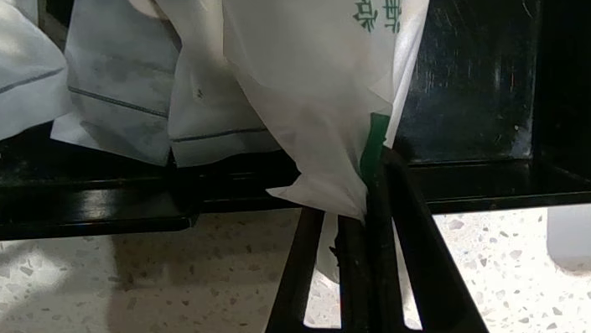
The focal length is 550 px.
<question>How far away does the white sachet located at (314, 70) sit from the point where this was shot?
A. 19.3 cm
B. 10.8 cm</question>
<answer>B</answer>
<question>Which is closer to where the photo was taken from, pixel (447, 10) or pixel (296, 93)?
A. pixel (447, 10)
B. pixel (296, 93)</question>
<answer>B</answer>
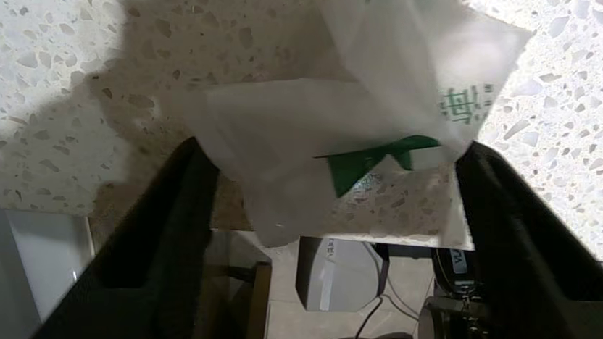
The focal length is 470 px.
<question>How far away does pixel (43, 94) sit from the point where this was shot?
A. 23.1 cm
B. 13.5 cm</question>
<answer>B</answer>
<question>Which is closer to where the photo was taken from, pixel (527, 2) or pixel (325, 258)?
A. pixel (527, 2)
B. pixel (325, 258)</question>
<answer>A</answer>
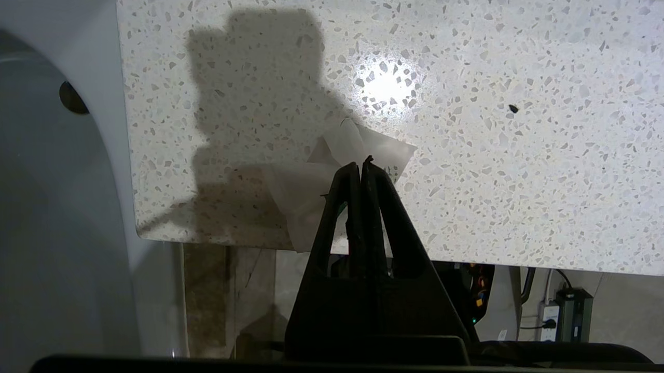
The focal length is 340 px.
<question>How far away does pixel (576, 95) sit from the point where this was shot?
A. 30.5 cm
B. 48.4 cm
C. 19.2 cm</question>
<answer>C</answer>
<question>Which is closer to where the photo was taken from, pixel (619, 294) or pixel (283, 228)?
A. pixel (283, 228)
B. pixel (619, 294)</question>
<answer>A</answer>
